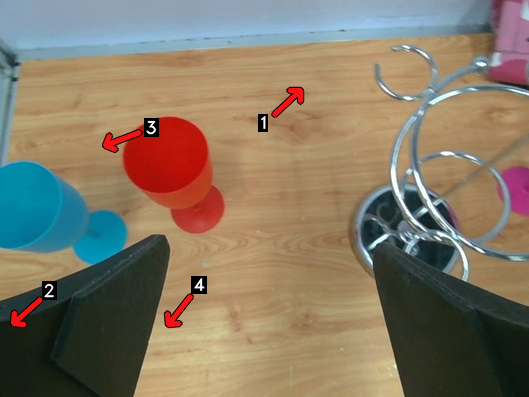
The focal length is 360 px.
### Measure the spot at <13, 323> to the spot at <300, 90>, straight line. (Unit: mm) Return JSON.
{"estimate_mm": 536}

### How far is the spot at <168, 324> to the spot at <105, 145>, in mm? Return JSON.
{"estimate_mm": 275}

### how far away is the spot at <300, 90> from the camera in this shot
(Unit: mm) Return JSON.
{"estimate_mm": 554}

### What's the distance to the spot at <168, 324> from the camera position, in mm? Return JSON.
{"estimate_mm": 451}

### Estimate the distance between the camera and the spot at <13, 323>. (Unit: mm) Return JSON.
{"estimate_mm": 62}

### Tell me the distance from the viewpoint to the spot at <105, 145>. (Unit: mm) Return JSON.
{"estimate_mm": 528}

